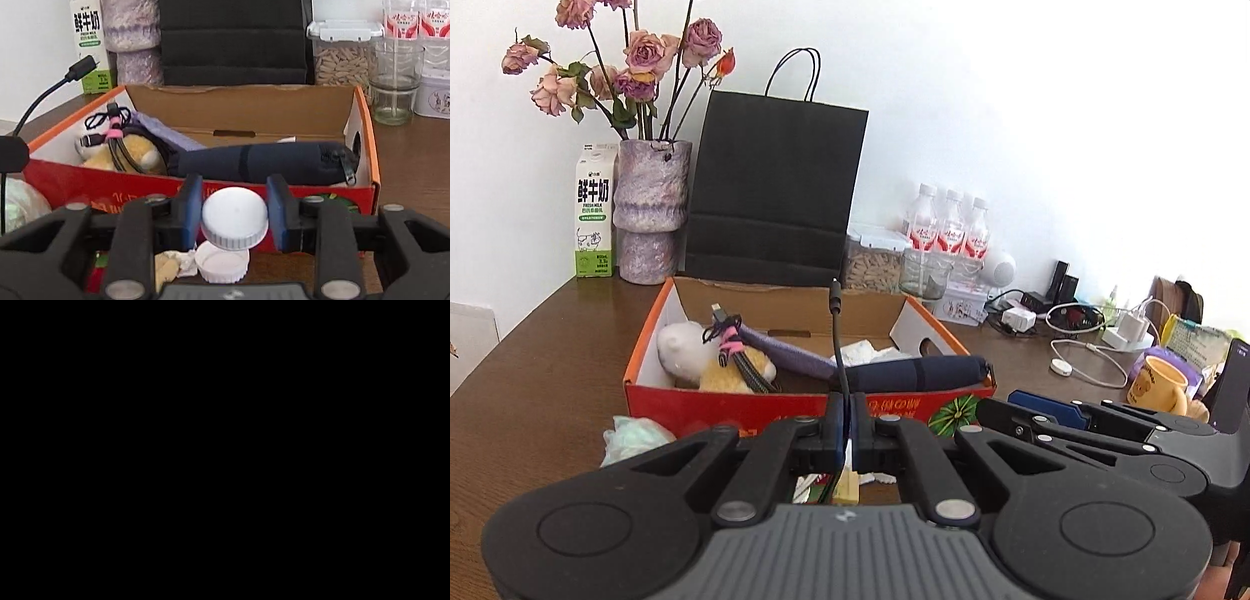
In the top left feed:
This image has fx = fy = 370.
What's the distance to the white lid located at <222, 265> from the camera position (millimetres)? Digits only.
252
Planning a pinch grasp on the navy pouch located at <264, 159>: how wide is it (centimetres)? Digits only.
2.8
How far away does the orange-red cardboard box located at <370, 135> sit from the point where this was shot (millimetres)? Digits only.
308
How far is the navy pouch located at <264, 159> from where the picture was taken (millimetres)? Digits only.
248
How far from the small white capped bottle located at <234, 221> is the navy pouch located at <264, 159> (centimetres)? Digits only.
13.4
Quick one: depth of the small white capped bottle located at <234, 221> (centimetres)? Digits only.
11.6
